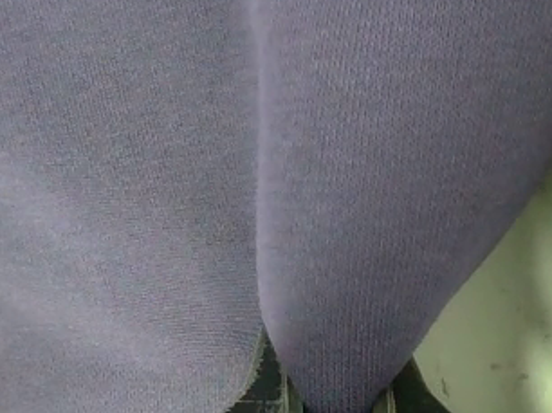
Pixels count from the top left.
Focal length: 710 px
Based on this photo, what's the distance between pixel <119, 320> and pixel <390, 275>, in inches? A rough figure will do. Close to 3in.
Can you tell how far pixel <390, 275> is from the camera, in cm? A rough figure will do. 11cm or so.
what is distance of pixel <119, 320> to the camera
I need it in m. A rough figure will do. Looks like 0.16m.
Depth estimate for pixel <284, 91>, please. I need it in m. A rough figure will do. Somewhere near 0.12m.
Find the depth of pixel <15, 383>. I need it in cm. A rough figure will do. 18cm, roughly.
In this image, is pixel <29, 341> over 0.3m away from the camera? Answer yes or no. No
